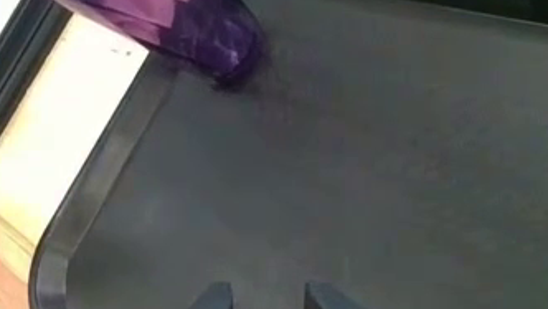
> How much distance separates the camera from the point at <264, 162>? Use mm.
It's about 380 millimeters away.
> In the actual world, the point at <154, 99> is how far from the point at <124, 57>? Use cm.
Roughly 7.5 centimeters in a straight line.
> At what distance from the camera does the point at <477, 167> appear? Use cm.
About 31.4 centimeters.
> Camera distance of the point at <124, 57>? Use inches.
Close to 19.7 inches.
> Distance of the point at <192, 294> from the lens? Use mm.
361 millimeters or so.
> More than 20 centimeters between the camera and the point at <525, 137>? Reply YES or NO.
YES
